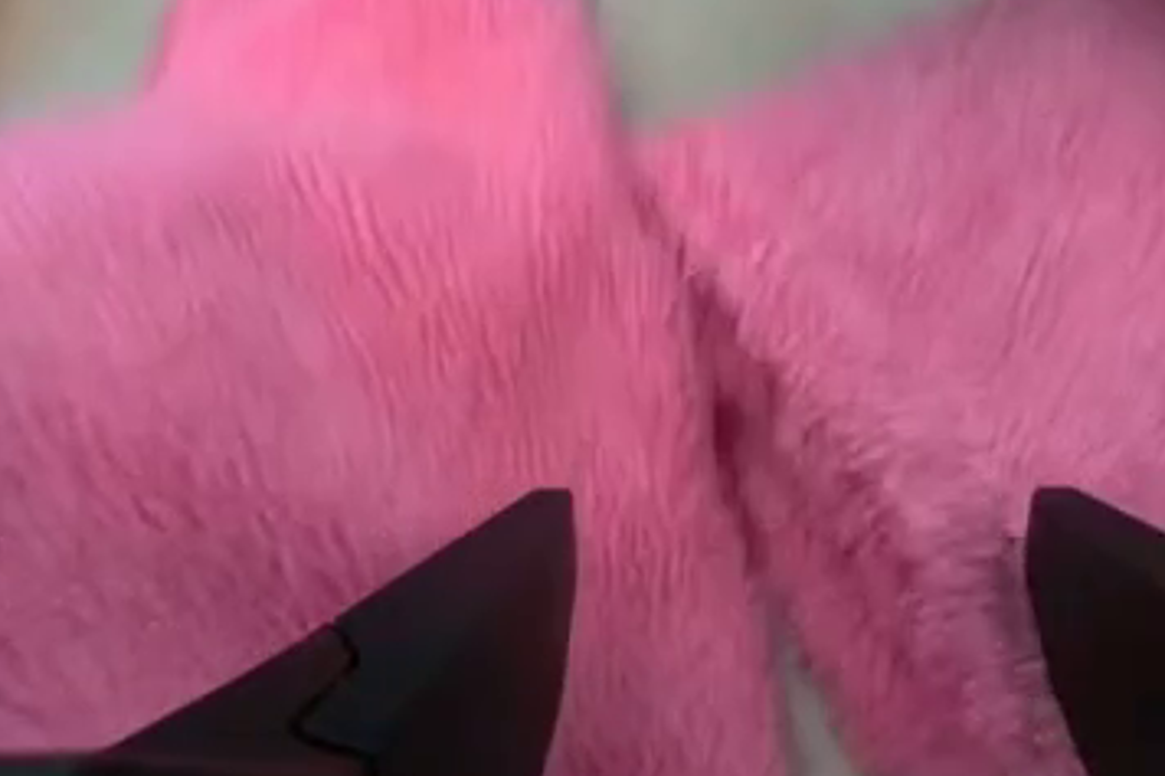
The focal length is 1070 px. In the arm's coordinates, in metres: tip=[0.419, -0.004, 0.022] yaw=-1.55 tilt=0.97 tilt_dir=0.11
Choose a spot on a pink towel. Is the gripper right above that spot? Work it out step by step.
Pink towel: pixel (793, 512)
Spot straight below the gripper: (828, 563)
Offset right in the image ≈ -0.004 m
Offset up in the image ≈ 0.006 m
Image right, in the arm's axes = (cos(yaw), sin(yaw)) = (cos(-1.55), sin(-1.55)) = (0.021, -1.000)
Image up, in the arm's axes = (-sin(yaw), cos(yaw)) = (1.000, 0.021)
Move = offset right × image right + offset up × image up = -0.004 × (0.021, -1.000) + 0.006 × (1.000, 0.021) = (0.006, 0.004) m
Goal = tip + move = (0.419, -0.004) + (0.006, 0.004) = (0.425, 0.000) m
Distance to move = √(0.006² + 0.004²) = 0.007 m
Lined up (within 0.02 m)? 0.007 < 0.02, so yes
